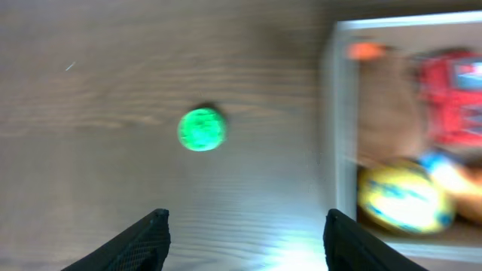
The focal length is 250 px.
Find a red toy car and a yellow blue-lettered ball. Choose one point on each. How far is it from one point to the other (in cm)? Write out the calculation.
Red toy car: pixel (450, 70), depth ≈ 23.1 cm
Yellow blue-lettered ball: pixel (404, 202), depth ≈ 20.3 cm
Offset across the image ≈ 13.4 cm
Depth offset = 23.1 − 20.3 = 2.8 cm
Distance = √(offset across the image² + depth offset²) = √(13.4² + 2.8²) = 13.7 cm
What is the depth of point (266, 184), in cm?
30.9
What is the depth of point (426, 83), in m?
0.248
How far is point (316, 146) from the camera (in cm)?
30.2
